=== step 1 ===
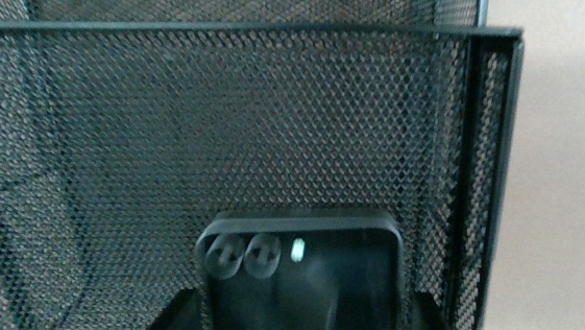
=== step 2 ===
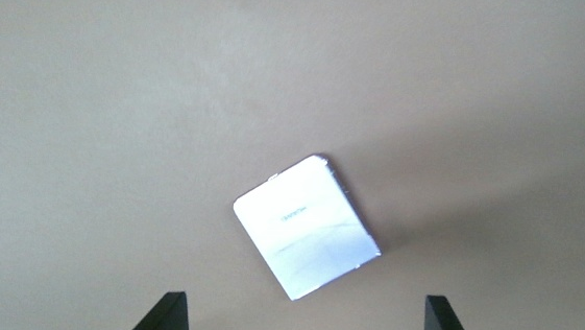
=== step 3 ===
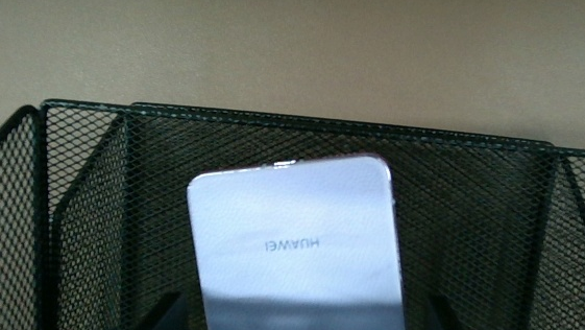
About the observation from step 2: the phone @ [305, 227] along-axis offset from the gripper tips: 121 millimetres
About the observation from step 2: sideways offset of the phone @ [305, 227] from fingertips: 9 millimetres left
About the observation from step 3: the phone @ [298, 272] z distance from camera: 140 millimetres
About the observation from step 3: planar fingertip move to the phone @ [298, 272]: 3 millimetres left and 23 millimetres up
